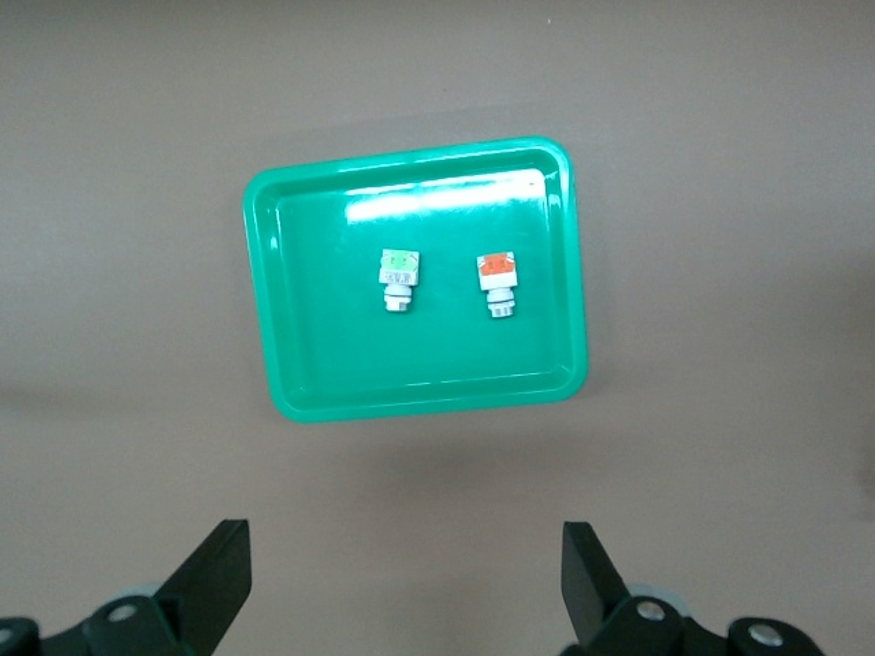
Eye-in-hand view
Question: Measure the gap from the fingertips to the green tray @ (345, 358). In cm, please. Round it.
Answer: The fingertips are 42 cm from the green tray @ (345, 358).

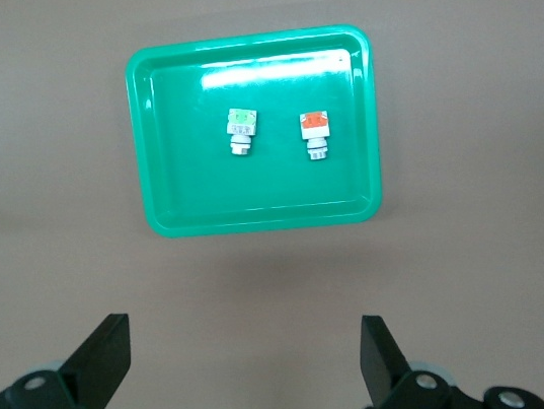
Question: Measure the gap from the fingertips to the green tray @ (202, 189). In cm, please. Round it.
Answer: The fingertips are 42 cm from the green tray @ (202, 189).

